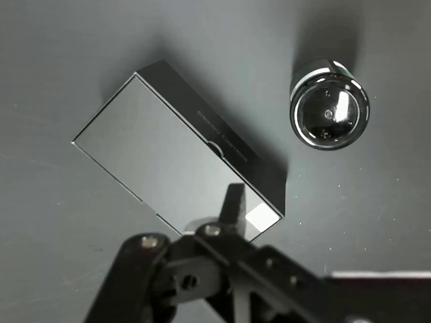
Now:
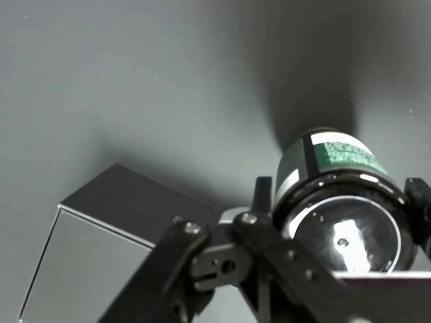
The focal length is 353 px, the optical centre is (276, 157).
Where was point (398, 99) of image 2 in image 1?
[372, 84]
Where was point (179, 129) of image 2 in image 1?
[218, 51]
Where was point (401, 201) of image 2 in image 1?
moved
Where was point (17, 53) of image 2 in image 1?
out of view
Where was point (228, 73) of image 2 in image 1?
[267, 24]
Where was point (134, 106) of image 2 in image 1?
[192, 23]
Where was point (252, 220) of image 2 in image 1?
on the gripper
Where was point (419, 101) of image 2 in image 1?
[385, 90]
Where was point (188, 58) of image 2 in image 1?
[244, 4]
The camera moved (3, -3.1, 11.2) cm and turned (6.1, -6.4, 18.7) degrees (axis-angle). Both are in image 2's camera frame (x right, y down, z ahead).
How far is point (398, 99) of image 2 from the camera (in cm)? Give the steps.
In image 1: (372, 84)
Lens distortion: small
Corrected for the turn = (372, 84) rotated by (-6.1, 6.4, -18.7) degrees = (389, 87)
Disparity in y = 87 - 99 = -12 px
Pixels from centre = 87 - 157 = -70 px
Depth = (focal length * move down - pixels from centre * move ahead) / disparity = (353 * (-3.1) - (-70) * 11.2) / (-12) = (-1094.3 - (-784)) / (-12) = -310.3 / (-12) = 25.9 cm
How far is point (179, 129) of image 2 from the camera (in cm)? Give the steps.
In image 1: (218, 51)
Lens distortion: small
Corrected for the turn = (218, 51) rotated by (-6.1, 6.4, -18.7) degrees = (234, 108)
Disparity in x = 234 - 179 = 55 px
Pixels from centre = 234 - 276 = -42 px
Depth = (focal length * move right - pixels from centre * move ahead) / disparity = (353 * 3 - (-42) * 11.2) / 55 = (1059 - (-470.4)) / 55 = 1529.4 / 55 = 27.8 cm
